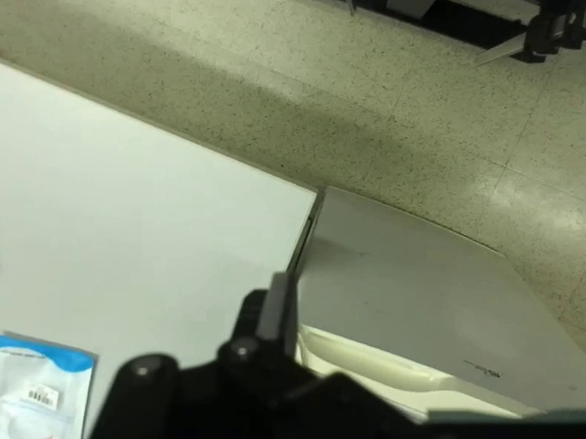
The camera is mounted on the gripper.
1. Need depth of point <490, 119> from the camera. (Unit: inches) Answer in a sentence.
The distance between the lens and point <490, 119> is 53.0 in.
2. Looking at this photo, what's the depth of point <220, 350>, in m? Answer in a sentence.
From the viewpoint of this photo, point <220, 350> is 0.117 m away.
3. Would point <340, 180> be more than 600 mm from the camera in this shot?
yes
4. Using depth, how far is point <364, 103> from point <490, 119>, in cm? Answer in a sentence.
The distance separating point <364, 103> and point <490, 119> is roughly 32.2 cm.
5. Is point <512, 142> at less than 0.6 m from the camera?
no
